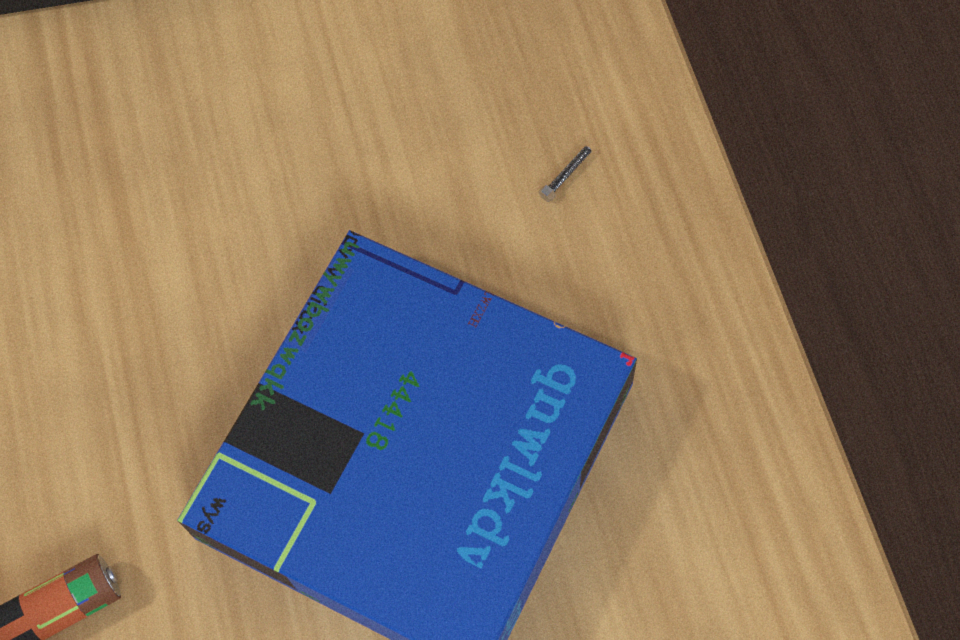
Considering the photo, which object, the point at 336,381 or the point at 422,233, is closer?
the point at 336,381

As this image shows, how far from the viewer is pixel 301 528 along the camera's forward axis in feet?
1.24

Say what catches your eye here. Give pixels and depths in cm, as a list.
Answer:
- bolt [564, 175]: 43.9 cm
- box [411, 449]: 38.6 cm

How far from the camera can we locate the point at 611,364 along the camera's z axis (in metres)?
0.39

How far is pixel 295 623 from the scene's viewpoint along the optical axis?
0.39 meters

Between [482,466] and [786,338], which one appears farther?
[786,338]

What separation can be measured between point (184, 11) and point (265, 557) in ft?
0.65

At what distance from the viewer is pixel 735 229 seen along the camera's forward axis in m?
0.43

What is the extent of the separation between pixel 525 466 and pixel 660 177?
0.369 feet

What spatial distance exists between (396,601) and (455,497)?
32 mm

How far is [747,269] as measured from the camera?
16.85 inches

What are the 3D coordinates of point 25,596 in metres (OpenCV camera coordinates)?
(-0.125, 0.076, 0.386)

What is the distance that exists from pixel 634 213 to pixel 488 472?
4.07 inches

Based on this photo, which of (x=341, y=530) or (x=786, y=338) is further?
(x=786, y=338)

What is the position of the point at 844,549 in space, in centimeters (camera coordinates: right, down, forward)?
(10.2, 6.4, 39.4)

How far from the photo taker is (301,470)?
385mm

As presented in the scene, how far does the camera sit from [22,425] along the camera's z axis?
41.9 centimetres

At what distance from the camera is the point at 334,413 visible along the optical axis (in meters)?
0.39
